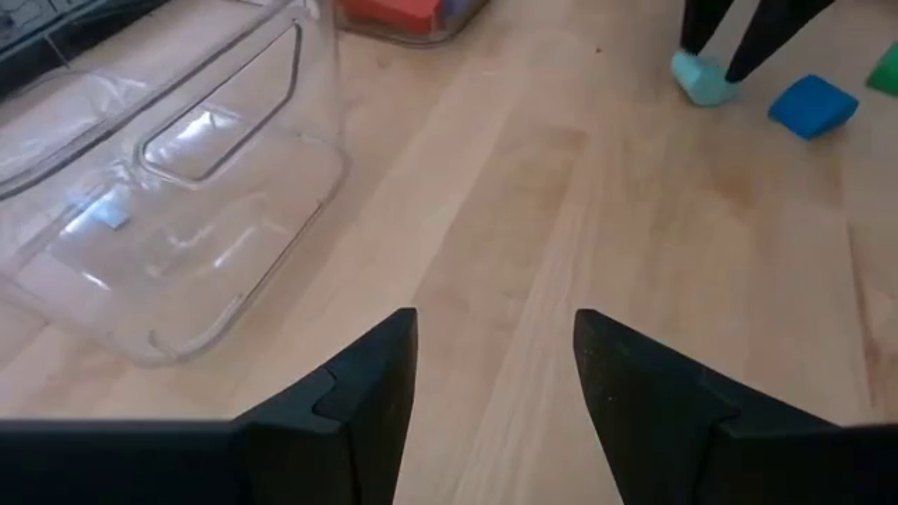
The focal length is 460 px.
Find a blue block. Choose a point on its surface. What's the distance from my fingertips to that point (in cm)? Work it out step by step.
Where the fingertips would meet: pixel (494, 337), depth ≈ 11.0 cm
Blue block: pixel (815, 107), depth ≈ 26.2 cm
Forward = object depth - fingertip depth = 26.2 - 11.0 = 15.2 cm
Right of the fingertips ≈ 20.2 cm
Down from the fingertips ≈ -10.7 cm
Distance = √(forward² + right² + down²) = √(15.2² + 20.2² + (-10.7)²) = 27.5 cm
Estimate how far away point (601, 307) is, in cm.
20.2
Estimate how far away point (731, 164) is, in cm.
25.6
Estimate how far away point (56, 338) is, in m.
0.192
